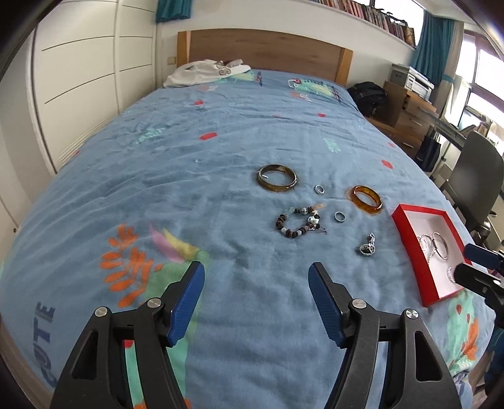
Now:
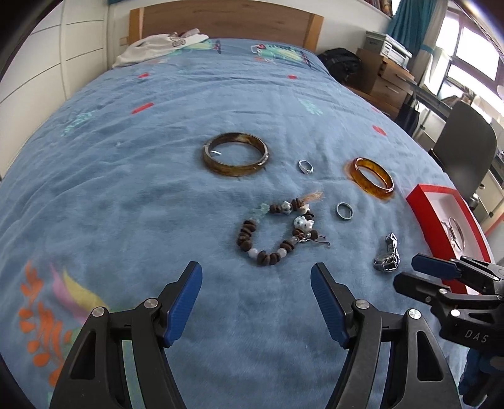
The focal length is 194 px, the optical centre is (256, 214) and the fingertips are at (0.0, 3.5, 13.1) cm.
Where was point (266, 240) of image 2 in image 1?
[291, 225]
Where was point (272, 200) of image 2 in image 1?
[296, 206]
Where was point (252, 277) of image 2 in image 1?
[281, 241]
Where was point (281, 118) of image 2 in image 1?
[308, 155]
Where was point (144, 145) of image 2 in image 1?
[217, 165]
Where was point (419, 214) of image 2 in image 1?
[399, 226]
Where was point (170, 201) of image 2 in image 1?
[240, 200]
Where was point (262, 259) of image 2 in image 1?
[288, 233]
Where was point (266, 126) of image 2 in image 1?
[297, 160]
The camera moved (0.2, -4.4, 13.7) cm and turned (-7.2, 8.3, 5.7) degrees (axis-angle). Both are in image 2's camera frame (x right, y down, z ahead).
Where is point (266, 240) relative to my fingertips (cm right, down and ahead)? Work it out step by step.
In image 1: (291, 225)
Lens distortion: small
Corrected for the turn = (291, 225) rotated by (7.2, -8.3, -5.7) degrees = (262, 199)
Disparity in y = 199 − 240 = -41 px
Pixels from centre = 199 − 214 = -15 px
Depth = (focal length × move down − pixels from centre × move ahead) ÷ disparity = (194 × (-4.4) − (-15) × 13.7) ÷ (-41) = (-853.6 − (-205.5)) ÷ (-41) = -648.1 ÷ (-41) = 15.8 cm
Right of the camera = (x − centre x) × depth ÷ focal length = (266 − 256) × 15.8 ÷ 194 = 0.8 cm
Down from the camera = (y − centre y) × depth ÷ focal length = (240 − 214) × 15.8 ÷ 194 = 2.1 cm
Offset = (right, down, depth) − fingertips = (0.8, 2.1, 15.8) − (0.0, 3.5, 13.1) = (0.8, -1.4, 2.7) cm
Between the fingers? no
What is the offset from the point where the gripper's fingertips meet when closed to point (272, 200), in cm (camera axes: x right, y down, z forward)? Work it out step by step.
In image 1: (296, 206)
Lens distortion: small
Corrected for the turn = (296, 206) rotated by (7.2, -8.3, -5.7) degrees = (266, 179)
Disparity in y = 179 − 200 = -21 px
Pixels from centre = 179 − 214 = -35 px
Depth = (focal length × move down − pixels from centre × move ahead) ÷ disparity = (194 × (-4.4) − (-35) × 13.7) ÷ (-21) = (-853.6 − (-479.5)) ÷ (-21) = -374.1 ÷ (-21) = 17.8 cm
Right of the camera = (x − centre x) × depth ÷ focal length = (272 − 256) × 17.8 ÷ 194 = 1.5 cm
Down from the camera = (y − centre y) × depth ÷ focal length = (200 − 214) × 17.8 ÷ 194 = -1.3 cm
Offset = (right, down, depth) − fingertips = (1.5, -1.3, 17.8) − (0.0, 3.5, 13.1) = (1.5, -4.8, 4.7) cm
Between the fingers? no
